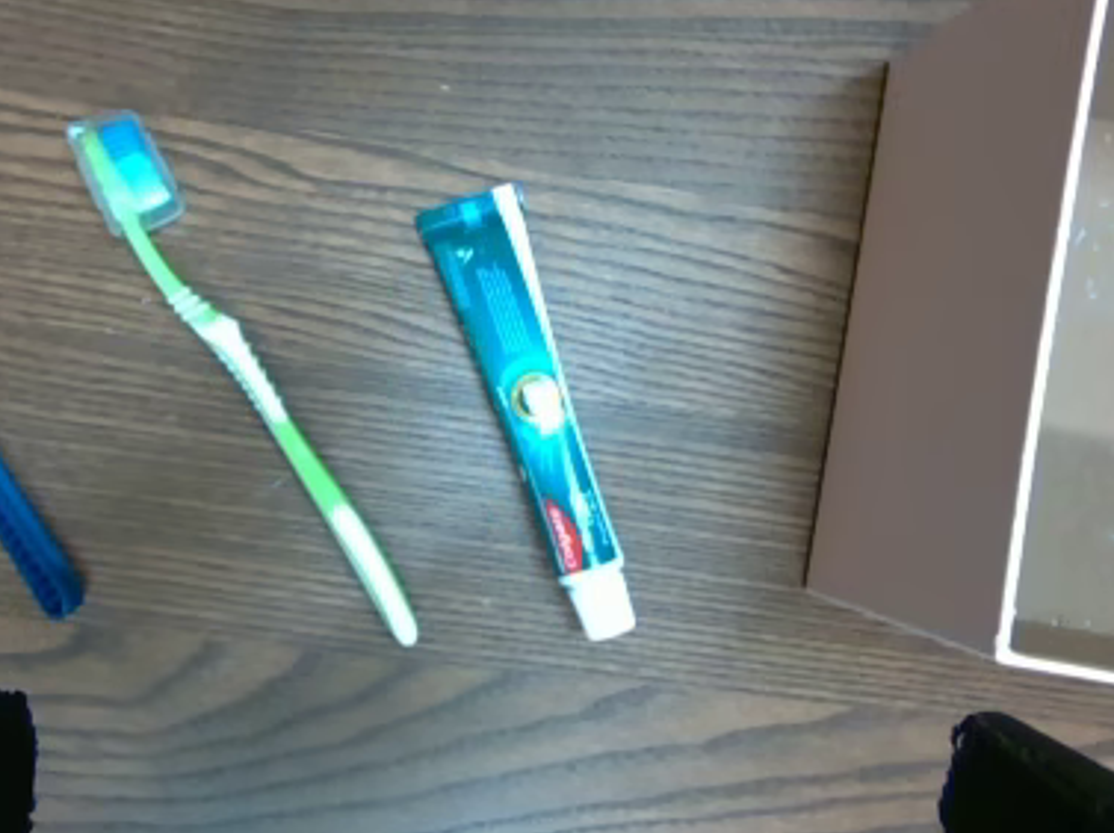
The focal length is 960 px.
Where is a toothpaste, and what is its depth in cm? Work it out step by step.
Pixel: (471, 228)
Edge pixels: (465, 198), (588, 636)
Size in the image = √((588 - 465)² + (636 - 198)²) = 455 px
Physical size ≈ 14.3 cm
Depth = focal length · physical size / size in the image = 960 · 14.3 / 455 = 30.2 cm
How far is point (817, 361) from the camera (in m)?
0.33
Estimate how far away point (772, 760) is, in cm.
31.9
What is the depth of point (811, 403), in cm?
32.4
